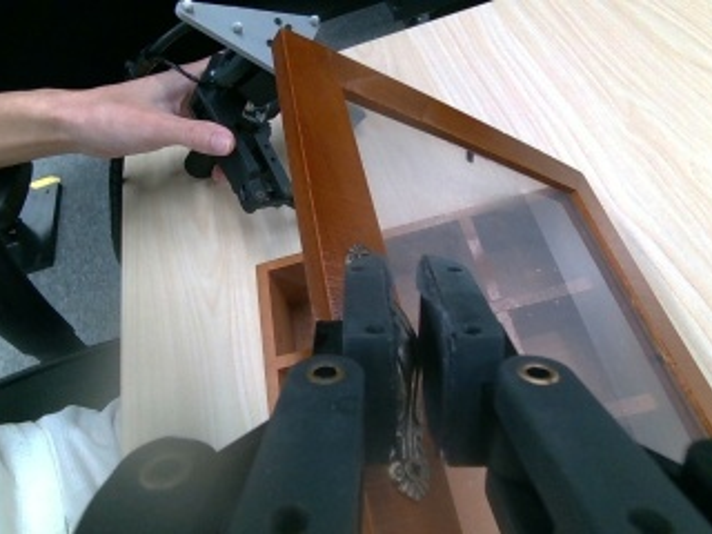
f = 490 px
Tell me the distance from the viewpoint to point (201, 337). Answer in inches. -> Around 13.4 in
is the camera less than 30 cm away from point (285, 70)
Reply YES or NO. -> YES
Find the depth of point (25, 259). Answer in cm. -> Around 127.8 cm
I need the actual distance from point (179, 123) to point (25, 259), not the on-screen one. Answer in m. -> Around 1.228 m
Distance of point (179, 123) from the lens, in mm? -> Around 316 mm
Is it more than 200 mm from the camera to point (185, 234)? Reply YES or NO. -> YES
